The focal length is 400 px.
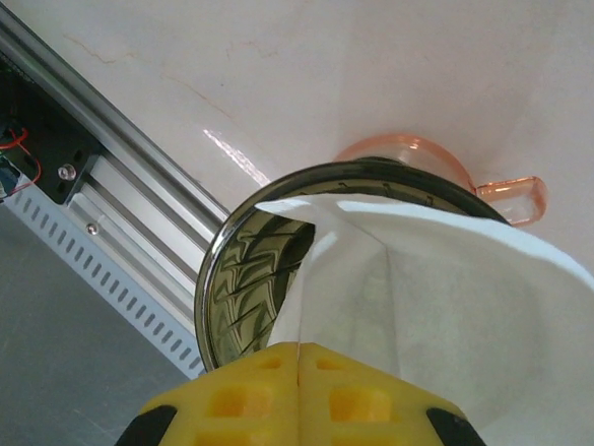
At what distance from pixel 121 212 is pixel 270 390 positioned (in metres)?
0.30

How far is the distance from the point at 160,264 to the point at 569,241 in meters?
0.30

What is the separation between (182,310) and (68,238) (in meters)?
0.12

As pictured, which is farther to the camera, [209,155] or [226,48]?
[209,155]

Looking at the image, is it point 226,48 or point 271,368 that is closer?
point 271,368

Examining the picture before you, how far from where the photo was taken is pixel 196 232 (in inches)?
12.50

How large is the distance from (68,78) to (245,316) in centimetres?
27.6

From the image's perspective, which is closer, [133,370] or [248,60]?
[248,60]

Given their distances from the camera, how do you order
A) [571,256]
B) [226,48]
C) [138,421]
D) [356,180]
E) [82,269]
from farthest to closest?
1. [82,269]
2. [226,48]
3. [571,256]
4. [356,180]
5. [138,421]

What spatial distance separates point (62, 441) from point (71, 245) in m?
0.24

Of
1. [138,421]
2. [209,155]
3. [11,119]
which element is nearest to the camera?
[138,421]

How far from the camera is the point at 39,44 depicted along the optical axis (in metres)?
0.31

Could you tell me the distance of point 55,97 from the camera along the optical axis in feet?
1.04

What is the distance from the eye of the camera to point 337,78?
0.26 meters

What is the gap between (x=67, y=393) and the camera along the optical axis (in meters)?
0.41

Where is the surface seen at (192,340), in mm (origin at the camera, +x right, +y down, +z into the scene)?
(-91, 103, 348)

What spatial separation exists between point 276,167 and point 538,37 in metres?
0.17

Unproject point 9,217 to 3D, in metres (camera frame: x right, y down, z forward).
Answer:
(-0.272, -0.005, 0.373)

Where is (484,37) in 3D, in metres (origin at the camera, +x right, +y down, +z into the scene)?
(0.108, -0.107, 0.228)

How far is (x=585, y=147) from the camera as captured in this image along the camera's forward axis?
22.9 centimetres

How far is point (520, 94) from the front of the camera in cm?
23.1

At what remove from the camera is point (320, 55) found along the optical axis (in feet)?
0.84

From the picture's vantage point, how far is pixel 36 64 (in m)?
0.32
